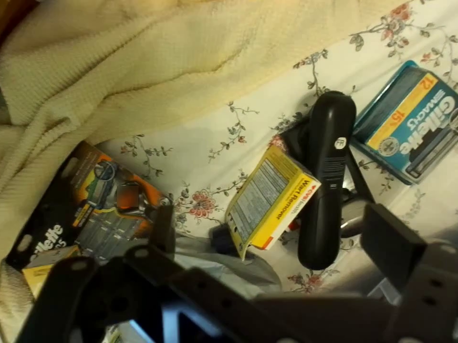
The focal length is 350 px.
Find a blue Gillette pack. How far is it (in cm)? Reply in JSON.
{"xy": [420, 124], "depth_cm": 34.7}
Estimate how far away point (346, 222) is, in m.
0.409
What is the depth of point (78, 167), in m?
0.407
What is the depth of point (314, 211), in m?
0.373
